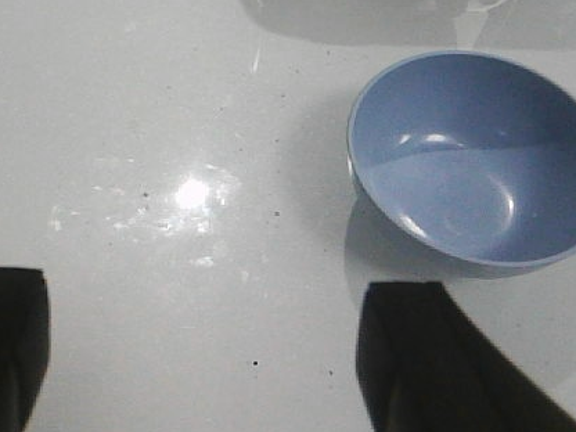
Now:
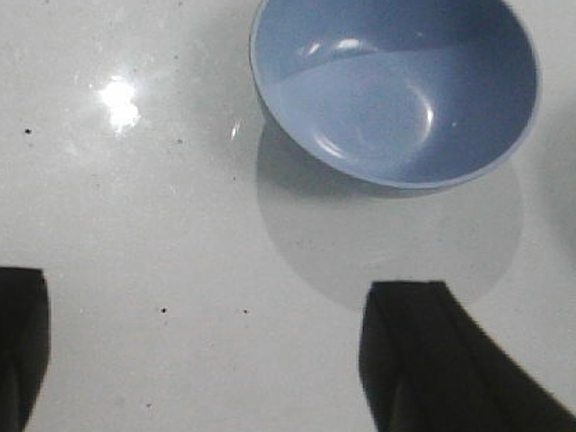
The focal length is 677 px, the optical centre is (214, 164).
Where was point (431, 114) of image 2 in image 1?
[513, 205]
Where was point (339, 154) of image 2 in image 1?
[426, 234]
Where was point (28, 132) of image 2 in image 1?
[145, 195]
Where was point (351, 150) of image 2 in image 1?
[437, 232]
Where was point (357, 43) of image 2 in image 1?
[444, 138]
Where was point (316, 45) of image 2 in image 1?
[406, 137]
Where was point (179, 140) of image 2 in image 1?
[276, 213]
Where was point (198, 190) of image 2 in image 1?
[291, 258]
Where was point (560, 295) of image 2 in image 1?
out of view
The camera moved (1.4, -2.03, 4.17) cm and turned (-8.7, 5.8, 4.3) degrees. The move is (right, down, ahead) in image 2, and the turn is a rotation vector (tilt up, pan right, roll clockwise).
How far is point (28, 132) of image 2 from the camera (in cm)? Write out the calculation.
Same point in image 1: (145, 195)
Lens distortion: small
Corrected for the turn = (145, 195) rotated by (8.7, -5.8, -4.3) degrees = (73, 99)
Parallax in x = 73 - 28 = 45 px
Pixels from centre = 73 - 214 = -141 px
Depth = (focal length * move right - pixels from centre * move ahead) / parallax = (677 * 1.4 - (-141) * 4.17) / 45 = (947.8 - (-587.97)) / 45 = 1535.77 / 45 = 34.1 cm
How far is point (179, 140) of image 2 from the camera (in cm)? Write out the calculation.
Same point in image 1: (276, 213)
Lens distortion: small
Corrected for the turn = (276, 213) rotated by (8.7, -5.8, -4.3) degrees = (207, 108)
Parallax in y = 108 - 140 = -32 px
Pixels from centre = 108 - 164 = -56 px
Depth = (focal length * move down - pixels from centre * move ahead) / parallax = (677 * (-2.03) - (-56) * 4.17) / (-32) = (-1374.31 - (-233.52)) / (-32) = -1140.79 / (-32) = 35.6 cm
